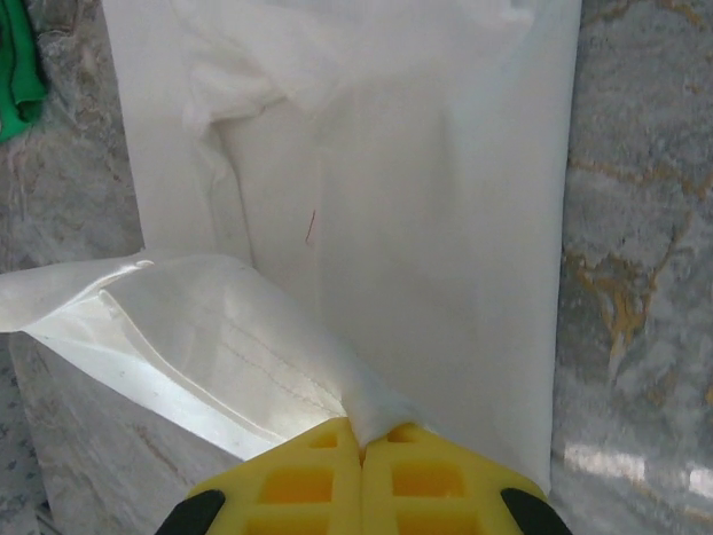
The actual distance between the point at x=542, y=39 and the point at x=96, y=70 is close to 324 millimeters.
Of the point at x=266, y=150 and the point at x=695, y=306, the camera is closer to the point at x=695, y=306.
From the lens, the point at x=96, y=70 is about 337 millimeters away.
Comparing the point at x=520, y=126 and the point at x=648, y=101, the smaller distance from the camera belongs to the point at x=648, y=101.
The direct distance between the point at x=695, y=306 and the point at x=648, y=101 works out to 72 millimeters.
